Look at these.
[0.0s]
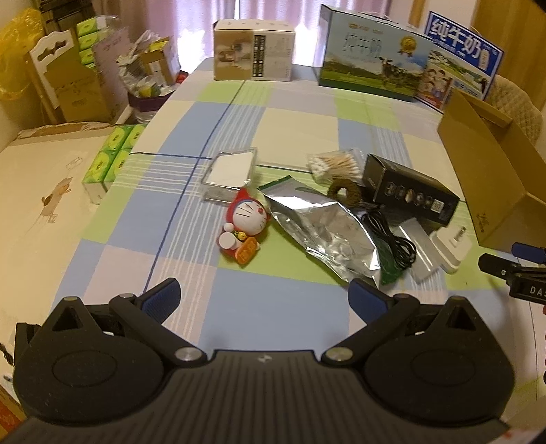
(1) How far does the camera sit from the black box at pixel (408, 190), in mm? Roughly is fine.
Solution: 288 millimeters.
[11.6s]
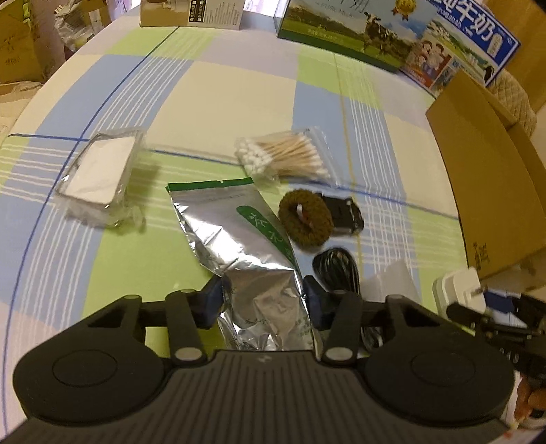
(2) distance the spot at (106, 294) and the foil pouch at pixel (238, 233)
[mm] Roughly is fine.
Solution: 111 millimeters.
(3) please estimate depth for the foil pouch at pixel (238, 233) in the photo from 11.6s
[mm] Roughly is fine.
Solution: 140 millimeters.
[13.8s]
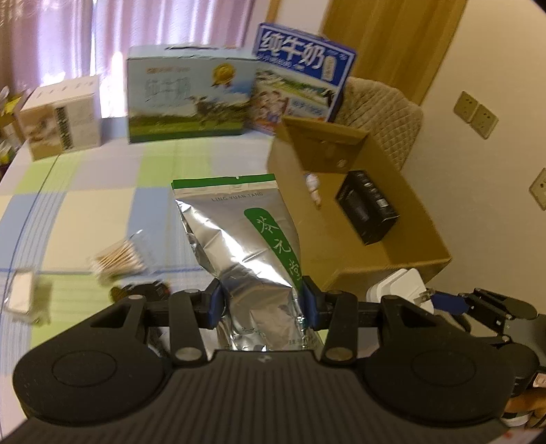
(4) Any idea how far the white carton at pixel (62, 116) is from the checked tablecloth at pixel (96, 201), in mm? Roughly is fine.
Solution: 215 millimeters.
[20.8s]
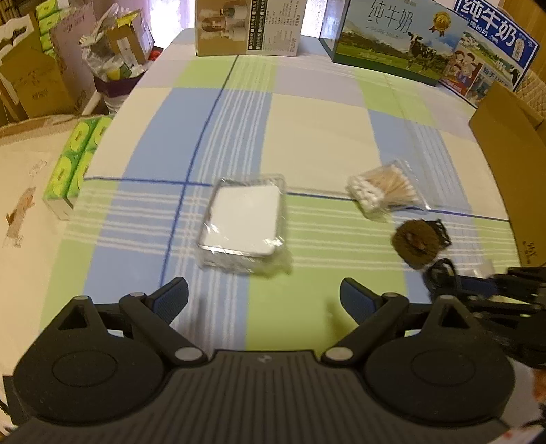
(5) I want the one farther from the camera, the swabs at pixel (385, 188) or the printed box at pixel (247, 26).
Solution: The printed box.
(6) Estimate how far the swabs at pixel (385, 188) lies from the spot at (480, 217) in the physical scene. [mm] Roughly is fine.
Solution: 184 millimeters.
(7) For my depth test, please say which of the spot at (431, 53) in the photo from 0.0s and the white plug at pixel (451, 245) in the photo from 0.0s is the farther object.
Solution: The spot at (431, 53) in the photo from 0.0s.
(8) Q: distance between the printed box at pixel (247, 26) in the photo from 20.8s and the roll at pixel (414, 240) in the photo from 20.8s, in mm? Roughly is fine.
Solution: 402 millimeters.
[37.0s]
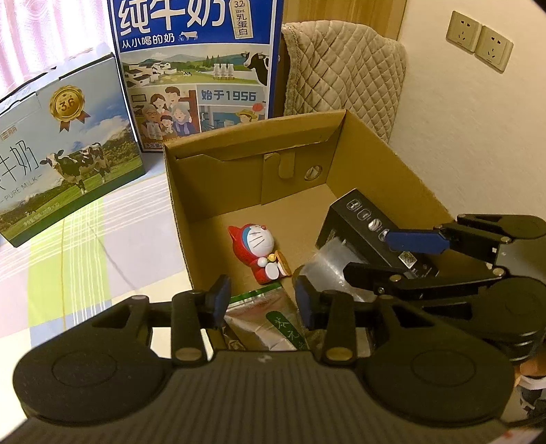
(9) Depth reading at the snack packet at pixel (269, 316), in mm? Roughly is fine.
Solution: 230 millimeters.
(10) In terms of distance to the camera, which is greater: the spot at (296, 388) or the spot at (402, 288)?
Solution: The spot at (402, 288).
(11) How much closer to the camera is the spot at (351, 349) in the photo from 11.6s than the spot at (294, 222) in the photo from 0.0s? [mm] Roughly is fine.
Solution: 227 millimeters.
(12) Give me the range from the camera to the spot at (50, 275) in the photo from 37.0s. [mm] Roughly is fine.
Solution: 249 millimeters.
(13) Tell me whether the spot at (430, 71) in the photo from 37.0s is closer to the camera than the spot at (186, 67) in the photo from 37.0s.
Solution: No.
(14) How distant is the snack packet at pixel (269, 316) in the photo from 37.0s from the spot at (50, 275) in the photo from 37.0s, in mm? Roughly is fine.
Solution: 302 millimeters.
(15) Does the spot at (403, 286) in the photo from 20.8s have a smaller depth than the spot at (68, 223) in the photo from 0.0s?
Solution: Yes.
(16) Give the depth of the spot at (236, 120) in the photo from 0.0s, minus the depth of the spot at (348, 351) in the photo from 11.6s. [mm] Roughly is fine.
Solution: 383 millimeters.
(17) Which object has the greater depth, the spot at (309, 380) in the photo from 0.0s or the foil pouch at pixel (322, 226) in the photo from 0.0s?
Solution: The foil pouch at pixel (322, 226) in the photo from 0.0s.
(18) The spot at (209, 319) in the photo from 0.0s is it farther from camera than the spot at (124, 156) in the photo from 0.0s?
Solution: No.
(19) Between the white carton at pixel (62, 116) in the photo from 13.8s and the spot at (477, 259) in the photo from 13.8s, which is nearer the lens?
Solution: The white carton at pixel (62, 116) in the photo from 13.8s.
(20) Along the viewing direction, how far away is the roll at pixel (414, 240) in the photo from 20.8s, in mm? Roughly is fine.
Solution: 217 millimeters.
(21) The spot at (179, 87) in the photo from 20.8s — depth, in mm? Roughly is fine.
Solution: 325 millimeters.
